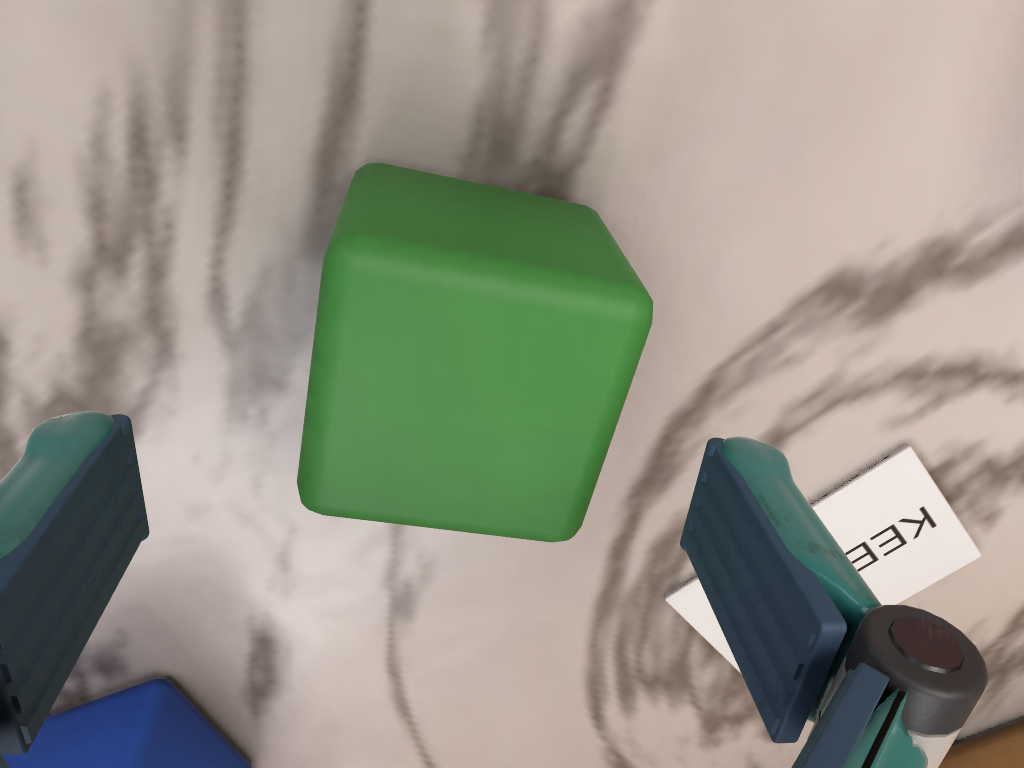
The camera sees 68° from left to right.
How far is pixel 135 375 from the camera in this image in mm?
196

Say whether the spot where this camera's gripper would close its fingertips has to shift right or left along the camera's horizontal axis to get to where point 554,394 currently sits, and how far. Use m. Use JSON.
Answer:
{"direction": "right", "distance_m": 0.022}

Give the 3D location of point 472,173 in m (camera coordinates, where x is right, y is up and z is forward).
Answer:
(-0.009, 0.050, 0.178)

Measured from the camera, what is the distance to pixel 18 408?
0.198m

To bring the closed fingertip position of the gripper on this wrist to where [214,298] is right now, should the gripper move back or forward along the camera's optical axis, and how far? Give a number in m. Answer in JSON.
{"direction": "forward", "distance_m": 0.053}

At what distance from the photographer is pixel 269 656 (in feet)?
0.819

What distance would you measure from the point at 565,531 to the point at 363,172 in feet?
0.286

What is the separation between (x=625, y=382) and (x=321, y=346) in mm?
56

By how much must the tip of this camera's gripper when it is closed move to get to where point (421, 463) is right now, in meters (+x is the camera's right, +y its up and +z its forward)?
(-0.003, 0.002, 0.010)

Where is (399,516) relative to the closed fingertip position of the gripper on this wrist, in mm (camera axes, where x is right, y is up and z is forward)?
(-8, -9, 16)

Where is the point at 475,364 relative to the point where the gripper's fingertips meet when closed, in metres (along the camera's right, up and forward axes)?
(0.008, 0.021, 0.001)

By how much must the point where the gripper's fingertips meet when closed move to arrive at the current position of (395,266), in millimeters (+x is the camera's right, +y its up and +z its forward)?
(-5, 37, -9)

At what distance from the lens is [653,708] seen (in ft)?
0.921

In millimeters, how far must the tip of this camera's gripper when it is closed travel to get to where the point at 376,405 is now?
17

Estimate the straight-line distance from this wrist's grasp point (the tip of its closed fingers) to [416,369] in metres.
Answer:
0.020

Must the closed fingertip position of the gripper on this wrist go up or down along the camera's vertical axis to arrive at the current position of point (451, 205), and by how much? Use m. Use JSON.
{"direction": "up", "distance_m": 0.053}

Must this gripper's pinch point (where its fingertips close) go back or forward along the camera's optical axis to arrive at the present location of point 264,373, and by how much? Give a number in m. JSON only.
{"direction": "forward", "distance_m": 0.064}

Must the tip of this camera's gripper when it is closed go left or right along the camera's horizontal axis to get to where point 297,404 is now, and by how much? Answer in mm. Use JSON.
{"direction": "left", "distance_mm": 43}

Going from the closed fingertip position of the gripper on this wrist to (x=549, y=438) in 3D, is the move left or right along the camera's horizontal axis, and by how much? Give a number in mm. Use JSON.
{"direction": "right", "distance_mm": 22}

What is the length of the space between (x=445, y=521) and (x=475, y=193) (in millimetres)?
70
